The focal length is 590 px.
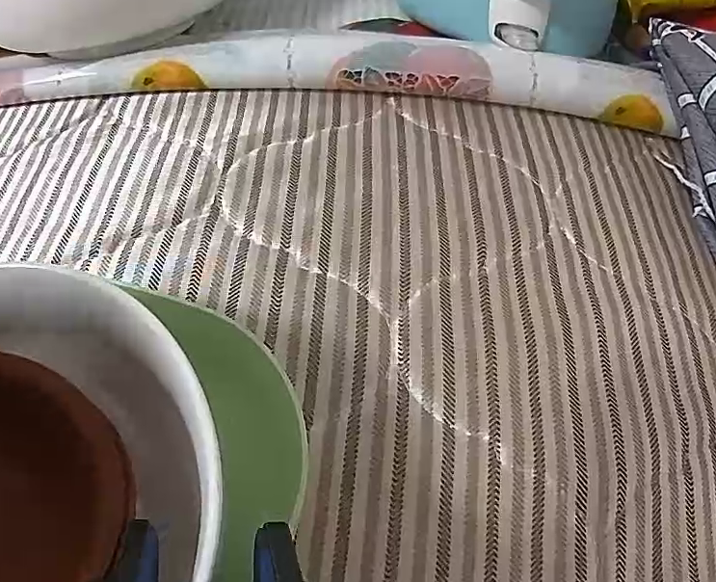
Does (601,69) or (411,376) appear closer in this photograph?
(411,376)

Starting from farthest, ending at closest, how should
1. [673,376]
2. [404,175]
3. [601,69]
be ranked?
[601,69] → [404,175] → [673,376]

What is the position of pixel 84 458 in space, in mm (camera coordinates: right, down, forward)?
(-58, 35, 113)

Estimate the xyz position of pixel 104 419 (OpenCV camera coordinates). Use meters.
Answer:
(-0.054, 0.027, 0.117)

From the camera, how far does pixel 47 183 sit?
0.253 metres

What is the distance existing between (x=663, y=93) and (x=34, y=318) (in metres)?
0.313

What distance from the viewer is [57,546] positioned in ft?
0.338

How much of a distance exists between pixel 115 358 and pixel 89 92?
0.222 metres

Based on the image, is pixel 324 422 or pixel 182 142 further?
pixel 182 142

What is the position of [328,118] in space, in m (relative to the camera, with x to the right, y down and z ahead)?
(-0.011, -0.085, 0.284)

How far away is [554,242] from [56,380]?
0.203 m

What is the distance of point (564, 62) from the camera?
28.3 centimetres

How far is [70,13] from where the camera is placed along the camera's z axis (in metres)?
0.250

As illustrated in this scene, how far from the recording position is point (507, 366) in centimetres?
20.7

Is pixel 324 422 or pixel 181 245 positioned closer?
pixel 324 422

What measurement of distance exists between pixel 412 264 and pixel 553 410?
0.251ft

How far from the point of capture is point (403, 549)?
0.166m

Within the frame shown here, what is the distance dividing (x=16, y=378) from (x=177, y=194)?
0.147m

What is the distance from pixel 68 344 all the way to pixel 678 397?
0.694ft

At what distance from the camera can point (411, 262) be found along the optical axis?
0.763ft

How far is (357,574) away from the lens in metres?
0.160

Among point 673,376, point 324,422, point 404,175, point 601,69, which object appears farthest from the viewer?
point 601,69

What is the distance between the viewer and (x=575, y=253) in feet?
0.799
